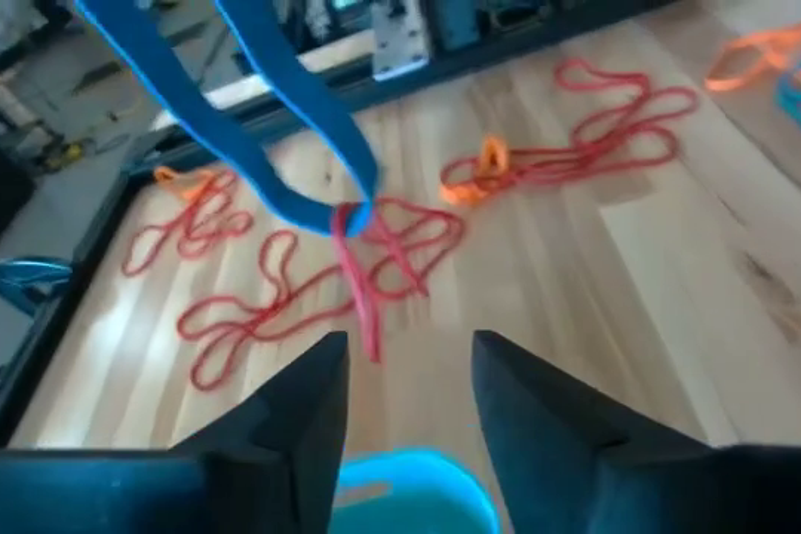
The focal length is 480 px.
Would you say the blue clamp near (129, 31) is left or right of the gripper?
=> left
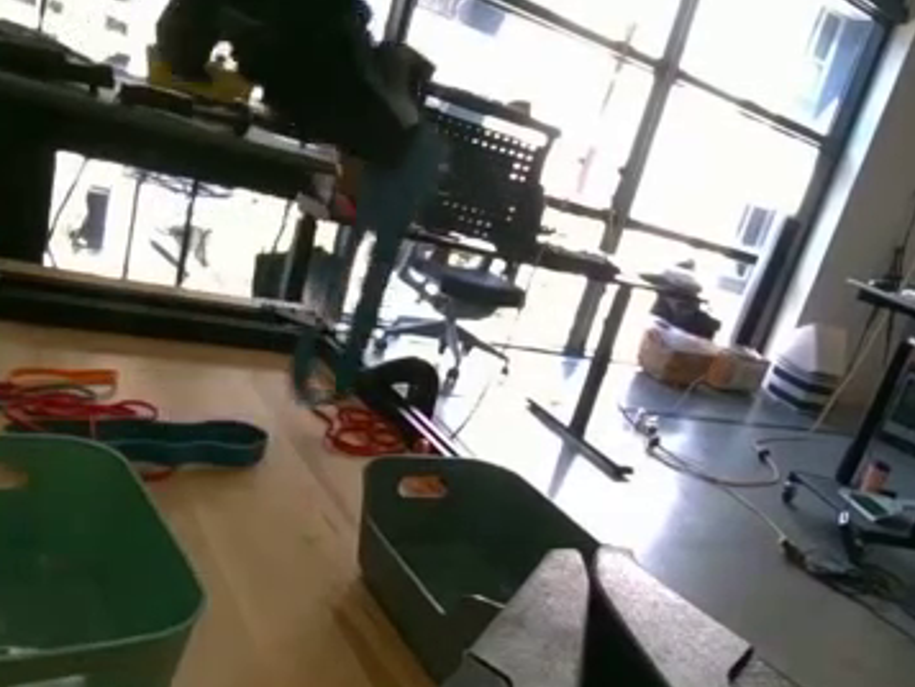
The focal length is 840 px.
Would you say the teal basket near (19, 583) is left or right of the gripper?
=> left
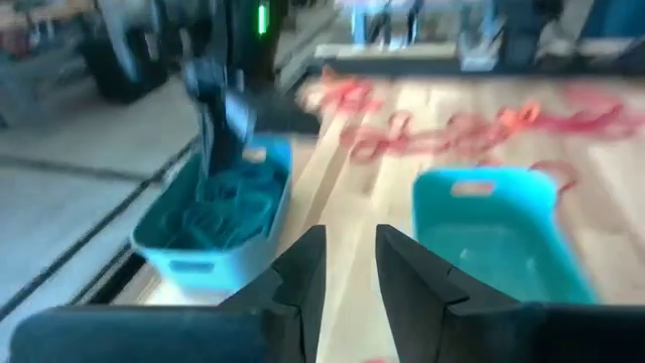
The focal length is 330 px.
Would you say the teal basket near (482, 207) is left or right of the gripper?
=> right
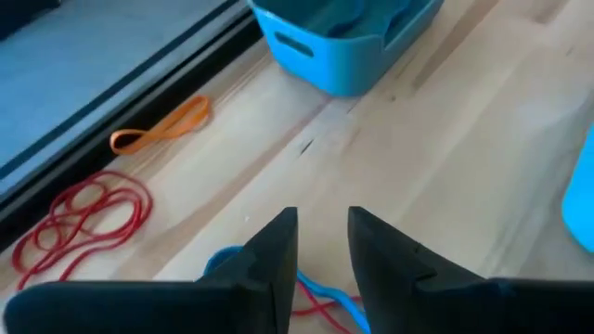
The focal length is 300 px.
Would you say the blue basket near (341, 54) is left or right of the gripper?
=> right
